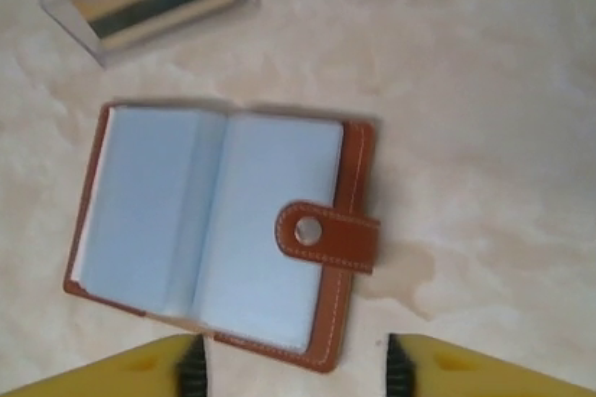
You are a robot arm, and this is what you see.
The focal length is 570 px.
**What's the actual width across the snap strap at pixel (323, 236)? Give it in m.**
That'd be about 0.020 m.

